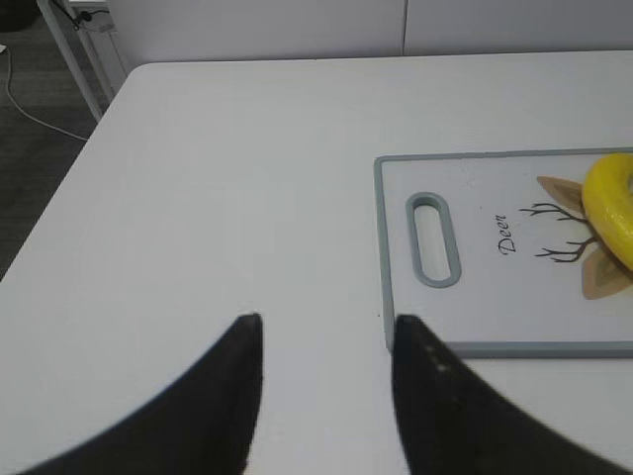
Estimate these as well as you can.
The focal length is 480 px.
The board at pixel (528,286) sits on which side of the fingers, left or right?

Right

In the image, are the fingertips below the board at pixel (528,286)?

Yes

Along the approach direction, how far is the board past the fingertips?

25.9 cm

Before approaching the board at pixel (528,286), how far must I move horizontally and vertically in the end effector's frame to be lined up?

Right by 16.9 cm, down by 11.9 cm

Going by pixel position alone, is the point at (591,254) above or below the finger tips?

Above

